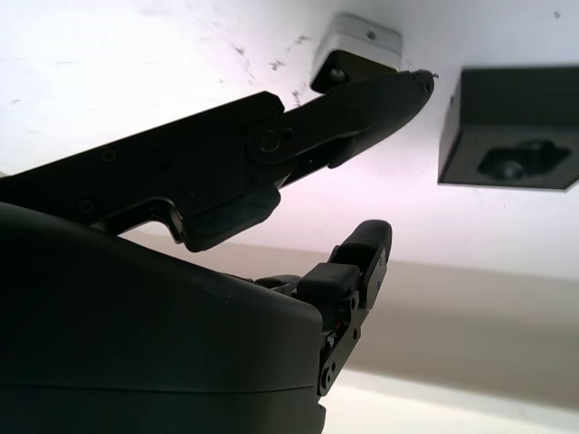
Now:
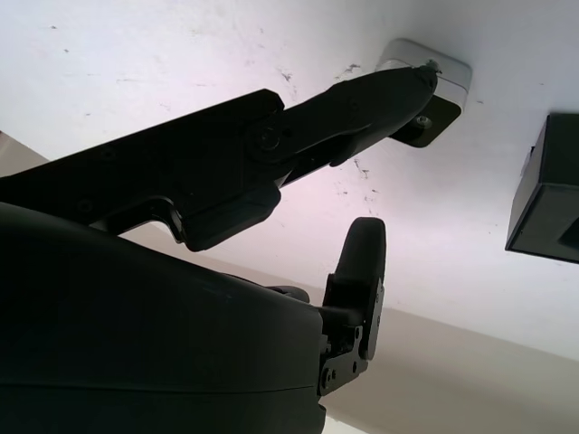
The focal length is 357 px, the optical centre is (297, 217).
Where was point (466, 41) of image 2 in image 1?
[396, 14]
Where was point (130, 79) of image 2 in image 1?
[71, 61]
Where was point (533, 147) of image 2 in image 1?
[452, 98]
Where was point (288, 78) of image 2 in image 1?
[241, 52]
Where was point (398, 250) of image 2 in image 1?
[346, 198]
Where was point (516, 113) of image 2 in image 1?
[438, 70]
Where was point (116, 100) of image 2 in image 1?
[53, 84]
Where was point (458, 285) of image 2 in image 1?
[398, 222]
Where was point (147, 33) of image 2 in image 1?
[92, 15]
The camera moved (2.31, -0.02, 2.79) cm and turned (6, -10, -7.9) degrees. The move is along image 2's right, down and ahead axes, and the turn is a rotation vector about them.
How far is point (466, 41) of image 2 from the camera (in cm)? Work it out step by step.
Match in image 1: (396, 14)
Lens distortion: small
Without the rotation = (396, 14) rotated by (-6, 10, 7.9) degrees = (486, 68)
Disparity in y = 68 - 41 = 27 px
Pixels from centre = 68 - 217 = -149 px
Depth = (focal length · move down - pixels from centre · move ahead) / disparity = (357 · (-0.02) - (-149) · 2.79) / 27 = (-7.14 - (-415.71)) / 27 = 408.57 / 27 = 15.1 cm
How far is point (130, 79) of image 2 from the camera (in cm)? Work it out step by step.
Match in image 1: (71, 61)
Lens distortion: small
Without the rotation = (71, 61) rotated by (-6, 10, 7.9) degrees = (175, 92)
Disparity in x = 175 - 130 = 45 px
Pixels from centre = 175 - 297 = -122 px
Depth = (focal length · move right - pixels from centre · move ahead) / disparity = (357 · 2.31 - (-122) · 2.79) / 45 = (824.67 - (-340.38)) / 45 = 1165.05 / 45 = 25.9 cm
